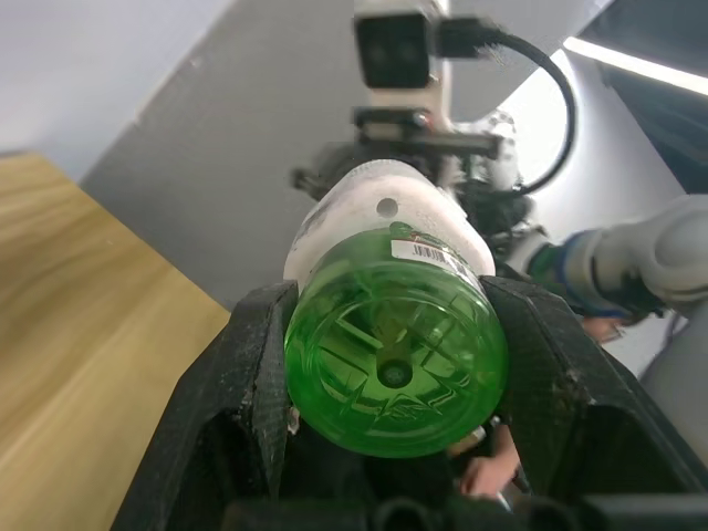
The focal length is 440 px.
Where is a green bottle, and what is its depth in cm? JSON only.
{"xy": [396, 347], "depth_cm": 8.1}
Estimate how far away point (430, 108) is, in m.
0.227
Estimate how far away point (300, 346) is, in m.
0.081
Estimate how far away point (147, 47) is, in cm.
48.8
